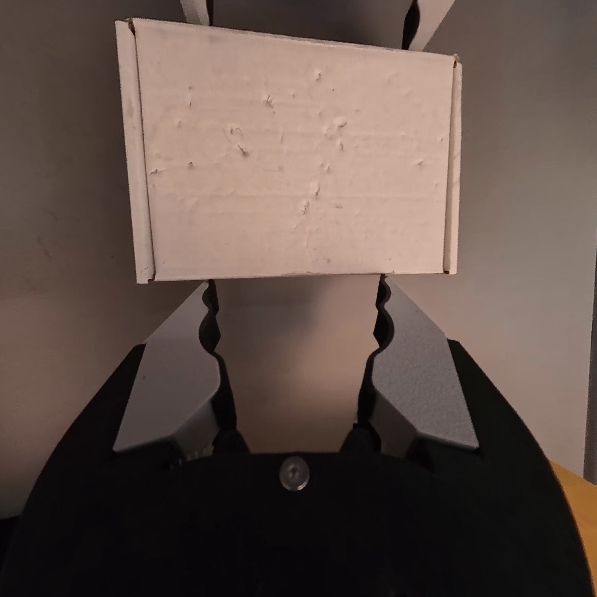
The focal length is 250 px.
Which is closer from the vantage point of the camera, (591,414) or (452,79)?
(452,79)

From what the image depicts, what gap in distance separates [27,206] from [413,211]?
0.218m

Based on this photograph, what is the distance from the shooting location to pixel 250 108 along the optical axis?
111 mm

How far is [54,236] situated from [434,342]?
0.691ft

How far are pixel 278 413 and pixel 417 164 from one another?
0.181m

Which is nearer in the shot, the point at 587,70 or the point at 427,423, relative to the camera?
the point at 427,423

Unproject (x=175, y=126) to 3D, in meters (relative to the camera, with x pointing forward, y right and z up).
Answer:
(0.108, -0.053, 0.074)

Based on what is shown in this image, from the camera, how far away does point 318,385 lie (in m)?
0.190

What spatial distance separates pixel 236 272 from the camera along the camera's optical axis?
0.389 ft

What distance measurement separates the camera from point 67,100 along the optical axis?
0.469ft

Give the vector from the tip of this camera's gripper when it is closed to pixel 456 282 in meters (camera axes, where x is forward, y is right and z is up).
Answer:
(0.045, 0.127, -0.001)

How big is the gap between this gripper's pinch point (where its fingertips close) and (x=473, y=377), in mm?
102

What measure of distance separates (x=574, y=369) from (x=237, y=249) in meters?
0.312

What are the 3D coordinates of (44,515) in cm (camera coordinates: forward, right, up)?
(4.8, -4.8, -4.1)

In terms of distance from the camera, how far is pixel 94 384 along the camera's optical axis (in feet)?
0.539

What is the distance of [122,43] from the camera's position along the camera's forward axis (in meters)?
0.101

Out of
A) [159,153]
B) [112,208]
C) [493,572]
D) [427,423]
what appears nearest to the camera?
[493,572]

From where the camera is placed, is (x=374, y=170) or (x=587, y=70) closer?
(x=374, y=170)

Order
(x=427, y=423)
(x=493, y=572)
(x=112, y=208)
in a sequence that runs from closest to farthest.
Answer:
(x=493, y=572) < (x=427, y=423) < (x=112, y=208)

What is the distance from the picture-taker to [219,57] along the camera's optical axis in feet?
0.351

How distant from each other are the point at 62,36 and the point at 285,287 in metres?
0.187

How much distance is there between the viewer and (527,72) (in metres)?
0.184

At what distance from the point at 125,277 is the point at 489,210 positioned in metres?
0.266

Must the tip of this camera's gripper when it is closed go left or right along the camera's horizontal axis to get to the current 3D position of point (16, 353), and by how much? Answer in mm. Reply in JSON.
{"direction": "left", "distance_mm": 172}

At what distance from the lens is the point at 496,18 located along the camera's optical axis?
0.176 m

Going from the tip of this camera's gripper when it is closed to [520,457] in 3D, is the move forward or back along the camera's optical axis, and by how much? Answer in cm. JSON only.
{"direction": "back", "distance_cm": 9.7}

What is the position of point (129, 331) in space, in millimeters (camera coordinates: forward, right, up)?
(164, -111, -21)
